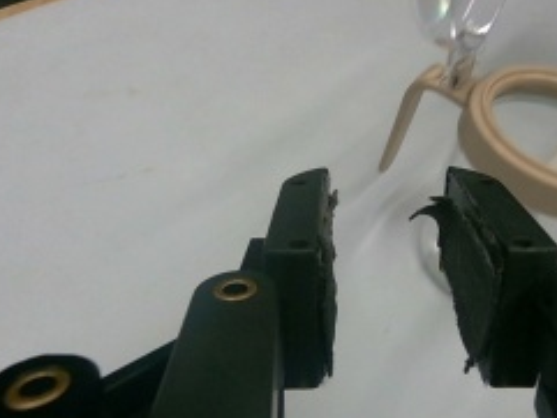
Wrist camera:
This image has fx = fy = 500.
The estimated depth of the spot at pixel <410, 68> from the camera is 38 centimetres.
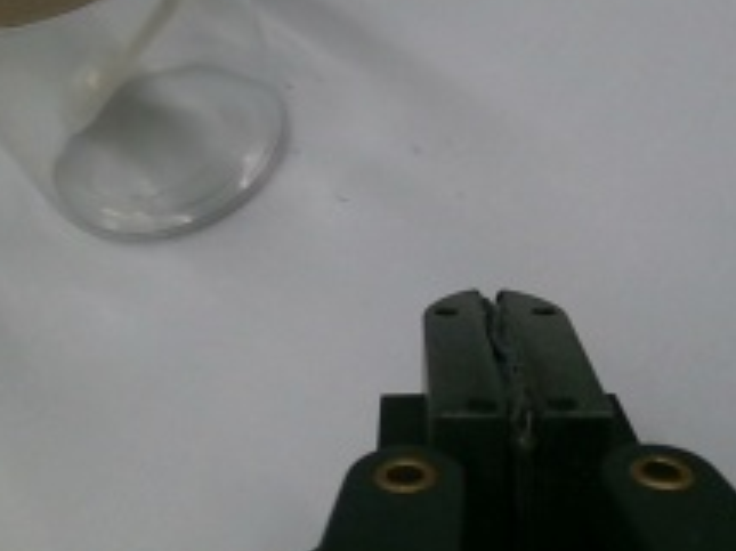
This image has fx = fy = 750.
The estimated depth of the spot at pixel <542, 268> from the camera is 19 centimetres.
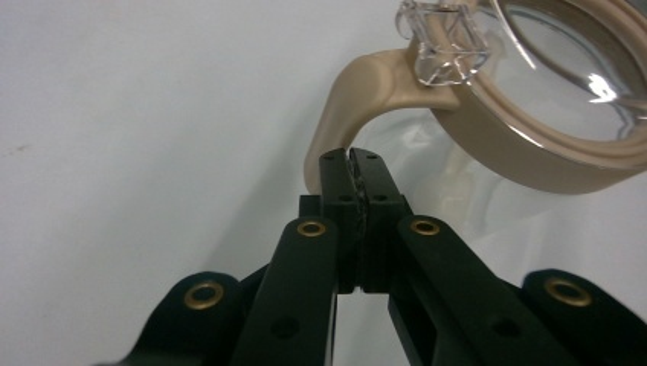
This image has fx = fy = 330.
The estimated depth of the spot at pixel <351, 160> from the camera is 12 centimetres.
